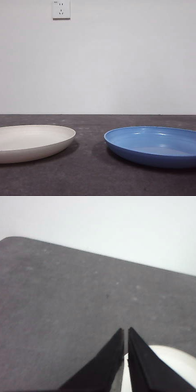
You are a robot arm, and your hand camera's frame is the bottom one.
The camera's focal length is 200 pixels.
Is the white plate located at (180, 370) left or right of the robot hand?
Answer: Should be right.
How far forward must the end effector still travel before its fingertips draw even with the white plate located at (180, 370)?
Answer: 182 millimeters forward.
